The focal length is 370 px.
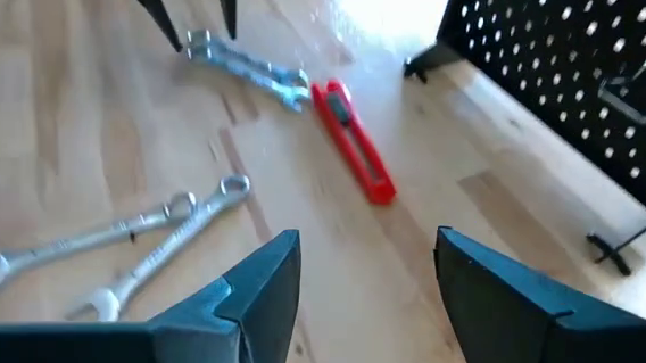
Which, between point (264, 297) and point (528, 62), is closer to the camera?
point (264, 297)

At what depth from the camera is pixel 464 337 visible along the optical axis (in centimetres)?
8.6

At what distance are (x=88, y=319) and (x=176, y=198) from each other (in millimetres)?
94

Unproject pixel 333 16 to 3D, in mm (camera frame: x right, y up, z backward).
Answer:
(14, 212, -471)

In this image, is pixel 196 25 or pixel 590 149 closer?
pixel 590 149

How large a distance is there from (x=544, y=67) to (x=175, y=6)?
1.348 ft

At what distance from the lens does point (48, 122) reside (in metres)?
0.310

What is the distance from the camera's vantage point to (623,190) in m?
0.314

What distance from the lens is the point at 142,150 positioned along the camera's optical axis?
0.303m

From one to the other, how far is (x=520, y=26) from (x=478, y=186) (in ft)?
0.539

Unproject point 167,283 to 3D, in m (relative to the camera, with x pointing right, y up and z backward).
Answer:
(-0.099, -0.065, -0.239)

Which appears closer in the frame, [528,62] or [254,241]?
[254,241]

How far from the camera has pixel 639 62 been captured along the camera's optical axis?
27.3 cm

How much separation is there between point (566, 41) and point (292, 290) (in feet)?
1.141

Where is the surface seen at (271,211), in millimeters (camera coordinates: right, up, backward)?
(-39, -22, -281)

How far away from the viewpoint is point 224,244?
0.854 feet

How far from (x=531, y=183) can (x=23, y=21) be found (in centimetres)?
53.4

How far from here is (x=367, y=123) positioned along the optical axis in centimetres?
35.4

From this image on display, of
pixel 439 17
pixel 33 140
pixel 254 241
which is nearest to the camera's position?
pixel 254 241

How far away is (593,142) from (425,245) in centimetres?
19.3

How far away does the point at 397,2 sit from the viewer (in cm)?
51.5

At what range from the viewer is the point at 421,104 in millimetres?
383

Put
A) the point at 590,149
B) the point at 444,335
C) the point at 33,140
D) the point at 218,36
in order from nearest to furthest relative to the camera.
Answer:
the point at 444,335, the point at 33,140, the point at 590,149, the point at 218,36
